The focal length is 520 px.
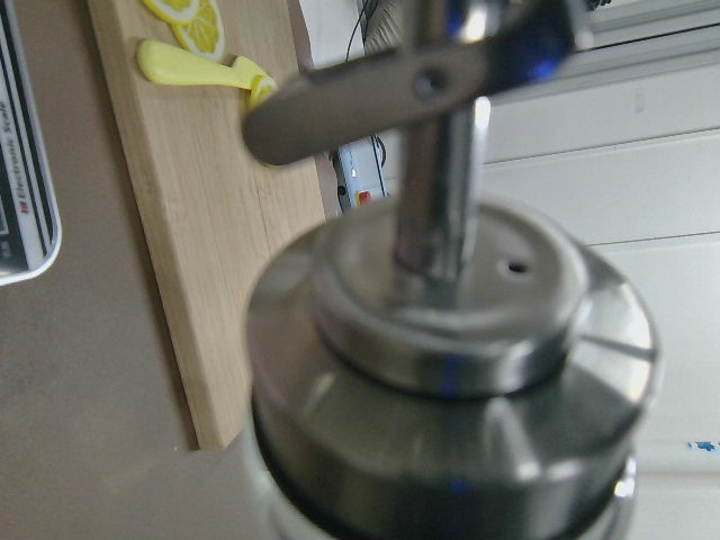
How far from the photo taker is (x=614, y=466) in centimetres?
10.3

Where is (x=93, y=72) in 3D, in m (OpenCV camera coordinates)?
(-0.134, -0.098, 0.260)

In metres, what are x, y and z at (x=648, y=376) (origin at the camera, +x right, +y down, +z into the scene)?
(0.060, 0.023, 0.108)

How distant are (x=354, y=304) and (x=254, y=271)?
267 mm

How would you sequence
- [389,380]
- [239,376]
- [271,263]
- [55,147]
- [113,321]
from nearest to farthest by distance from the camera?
[389,380], [271,263], [55,147], [113,321], [239,376]

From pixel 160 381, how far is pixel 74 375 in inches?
2.27

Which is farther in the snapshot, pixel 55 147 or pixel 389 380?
pixel 55 147

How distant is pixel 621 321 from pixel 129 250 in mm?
240

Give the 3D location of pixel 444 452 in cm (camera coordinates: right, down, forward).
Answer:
(1.6, 3.4, 9.7)

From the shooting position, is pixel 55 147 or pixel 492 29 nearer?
pixel 492 29

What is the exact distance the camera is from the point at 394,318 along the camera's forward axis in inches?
4.14

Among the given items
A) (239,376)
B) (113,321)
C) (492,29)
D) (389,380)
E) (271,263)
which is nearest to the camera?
(492,29)

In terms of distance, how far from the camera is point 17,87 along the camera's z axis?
19.6 centimetres

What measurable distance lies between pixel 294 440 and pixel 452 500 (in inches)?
1.28

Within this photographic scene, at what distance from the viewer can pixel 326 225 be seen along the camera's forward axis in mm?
130

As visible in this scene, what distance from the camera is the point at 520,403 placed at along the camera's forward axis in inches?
4.05

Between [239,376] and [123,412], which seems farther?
[239,376]

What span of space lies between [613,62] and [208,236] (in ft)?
1.224

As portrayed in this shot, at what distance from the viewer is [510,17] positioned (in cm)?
7.9

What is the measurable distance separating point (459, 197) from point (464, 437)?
0.046m

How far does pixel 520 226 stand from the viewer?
0.126m

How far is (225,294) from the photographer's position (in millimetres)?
327

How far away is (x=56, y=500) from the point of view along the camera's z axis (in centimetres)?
21.7
